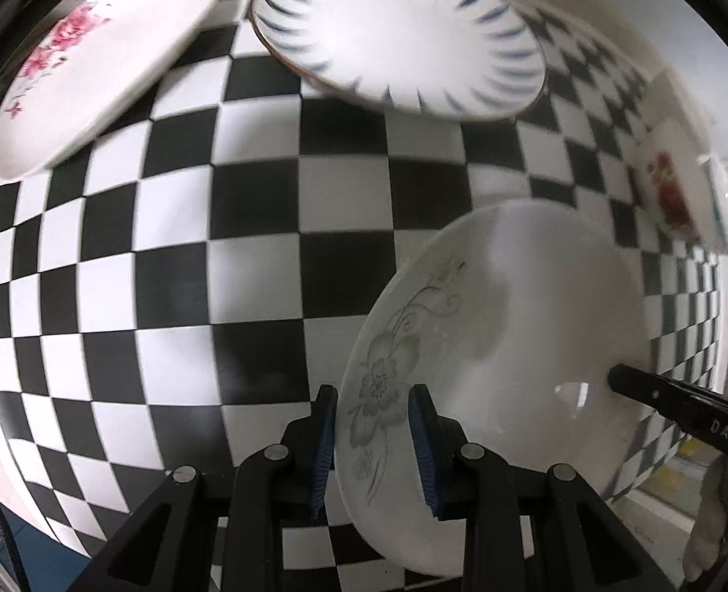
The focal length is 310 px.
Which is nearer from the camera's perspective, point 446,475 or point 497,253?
point 446,475

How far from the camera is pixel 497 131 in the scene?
16.9 cm

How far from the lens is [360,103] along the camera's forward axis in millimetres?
153

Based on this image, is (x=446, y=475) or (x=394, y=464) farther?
(x=394, y=464)

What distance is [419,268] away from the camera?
12.7 centimetres

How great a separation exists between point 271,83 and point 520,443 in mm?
262

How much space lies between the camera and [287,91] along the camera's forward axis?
5.90 inches

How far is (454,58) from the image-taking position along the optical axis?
0.16m

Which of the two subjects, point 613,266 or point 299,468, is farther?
point 613,266

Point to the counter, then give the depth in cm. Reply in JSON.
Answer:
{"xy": [248, 253], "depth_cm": 14.9}

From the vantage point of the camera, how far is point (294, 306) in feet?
0.50

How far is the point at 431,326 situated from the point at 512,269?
0.179 ft

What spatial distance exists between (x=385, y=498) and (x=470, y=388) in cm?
7.2

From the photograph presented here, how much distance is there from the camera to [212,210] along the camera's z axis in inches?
5.74

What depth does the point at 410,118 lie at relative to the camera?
0.16m

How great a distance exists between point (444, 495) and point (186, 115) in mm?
220

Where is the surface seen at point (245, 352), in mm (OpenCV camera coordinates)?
(-61, 29, 149)

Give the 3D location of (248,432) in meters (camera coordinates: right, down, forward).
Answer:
(-0.064, 0.074, 0.148)

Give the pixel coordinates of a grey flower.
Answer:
[379,380]
